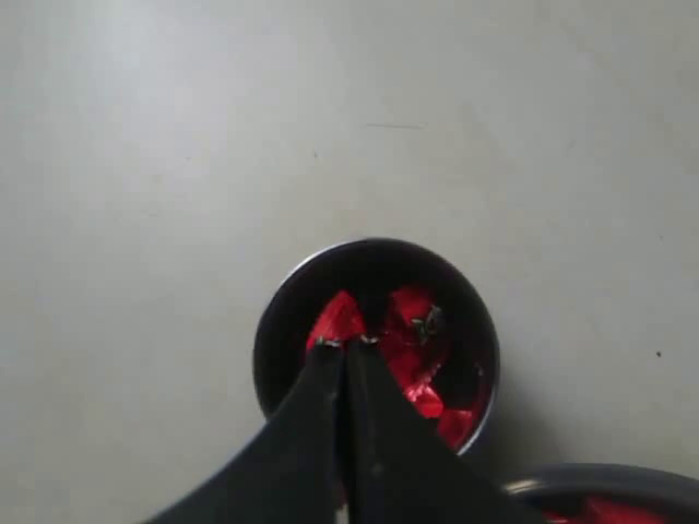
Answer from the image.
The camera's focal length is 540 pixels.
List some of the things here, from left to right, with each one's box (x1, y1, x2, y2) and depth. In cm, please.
- black round bowl: [253, 238, 499, 454], 16.4 cm
- black round bowl: [505, 464, 699, 524], 17.4 cm

